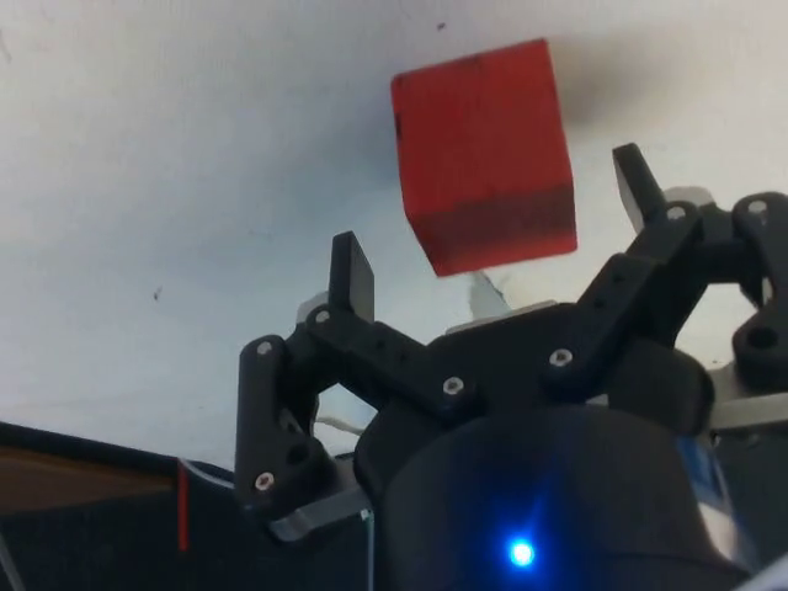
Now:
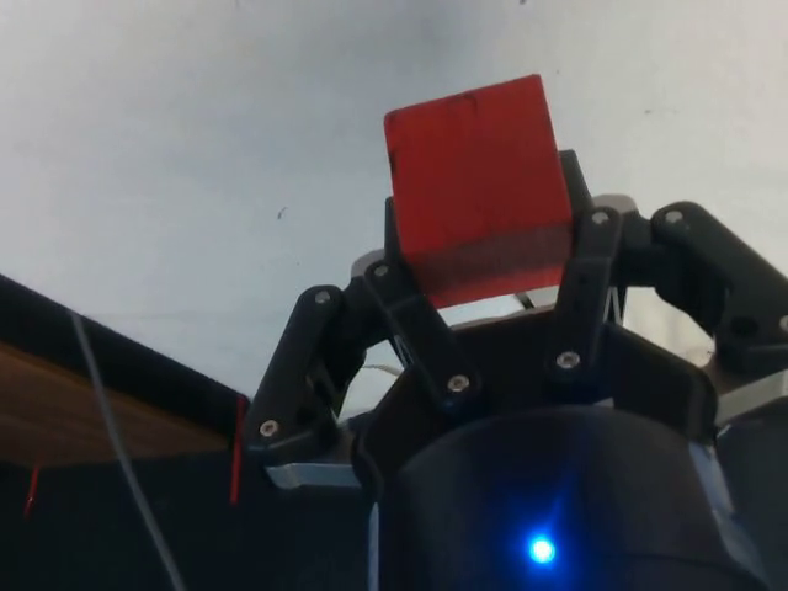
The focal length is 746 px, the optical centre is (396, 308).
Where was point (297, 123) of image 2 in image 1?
[146, 198]
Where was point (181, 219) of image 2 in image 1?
[26, 311]
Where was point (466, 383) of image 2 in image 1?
moved
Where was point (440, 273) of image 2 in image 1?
moved
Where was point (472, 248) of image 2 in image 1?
moved
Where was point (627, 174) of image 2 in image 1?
[599, 220]
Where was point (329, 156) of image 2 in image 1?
[202, 232]
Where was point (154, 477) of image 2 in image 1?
[93, 524]
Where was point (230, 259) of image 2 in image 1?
[107, 343]
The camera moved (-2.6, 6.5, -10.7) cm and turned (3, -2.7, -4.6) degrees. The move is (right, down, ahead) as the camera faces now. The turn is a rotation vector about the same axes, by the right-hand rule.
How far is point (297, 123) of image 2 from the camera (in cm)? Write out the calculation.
Same point in image 1: (146, 198)
Lens distortion: small
Corrected for the turn = (146, 198) rotated by (-3, 2.7, 4.6) degrees = (194, 221)
Parallax in x = 194 - 297 = -103 px
Pixels from centre = 194 - 396 = -202 px
Depth = (focal length * move right - pixels from centre * move ahead) / parallax = (746 * (-2.6) - (-202) * (-10.7)) / (-103) = (-1939.6 - 2161.4) / (-103) = -4101 / (-103) = 39.8 cm
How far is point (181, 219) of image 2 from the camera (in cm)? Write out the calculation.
Same point in image 1: (26, 311)
Lens distortion: small
Corrected for the turn = (26, 311) rotated by (-3, 2.7, 4.6) degrees = (68, 322)
Parallax in x = 68 - 181 = -113 px
Pixels from centre = 68 - 396 = -328 px
Depth = (focal length * move right - pixels from centre * move ahead) / parallax = (746 * (-2.6) - (-328) * (-10.7)) / (-113) = (-1939.6 - 3509.6) / (-113) = -5449.2 / (-113) = 48.2 cm
